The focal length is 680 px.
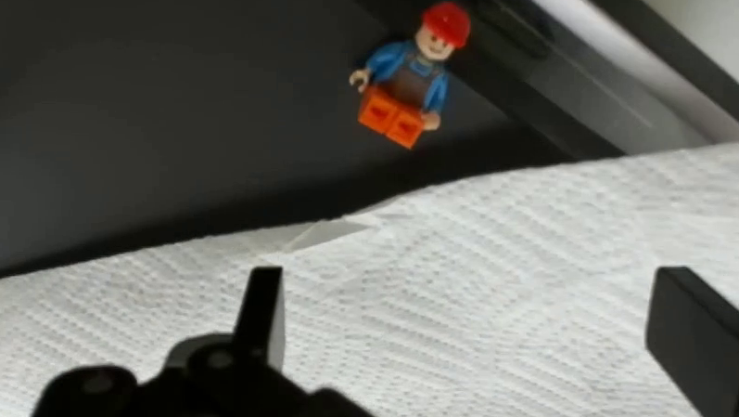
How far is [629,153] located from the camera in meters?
0.213

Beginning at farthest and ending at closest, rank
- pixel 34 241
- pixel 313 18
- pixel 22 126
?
pixel 34 241, pixel 22 126, pixel 313 18

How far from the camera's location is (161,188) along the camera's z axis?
0.203m

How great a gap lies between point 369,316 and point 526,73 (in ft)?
0.290

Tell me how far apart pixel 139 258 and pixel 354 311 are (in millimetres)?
70

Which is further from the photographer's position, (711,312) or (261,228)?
(261,228)

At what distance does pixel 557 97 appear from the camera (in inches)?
8.27

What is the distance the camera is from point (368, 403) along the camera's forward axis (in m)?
0.237

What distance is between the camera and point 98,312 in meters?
0.221

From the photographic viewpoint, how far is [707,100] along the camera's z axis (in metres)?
0.175

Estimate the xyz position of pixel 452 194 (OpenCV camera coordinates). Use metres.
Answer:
(0.023, -0.004, 0.186)

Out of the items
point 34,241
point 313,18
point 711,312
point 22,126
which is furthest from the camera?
point 34,241

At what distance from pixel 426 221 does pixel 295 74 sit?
55 millimetres

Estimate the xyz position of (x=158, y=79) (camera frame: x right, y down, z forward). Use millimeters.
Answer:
(-58, -36, 185)

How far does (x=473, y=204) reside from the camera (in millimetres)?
187

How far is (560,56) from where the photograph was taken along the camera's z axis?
0.662 ft

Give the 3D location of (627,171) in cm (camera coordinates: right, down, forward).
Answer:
(6.3, -0.9, 17.1)

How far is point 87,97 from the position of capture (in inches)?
7.44

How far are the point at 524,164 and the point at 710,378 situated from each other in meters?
0.076

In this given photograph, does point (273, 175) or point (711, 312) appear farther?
point (273, 175)

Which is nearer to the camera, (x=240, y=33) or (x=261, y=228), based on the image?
(x=240, y=33)
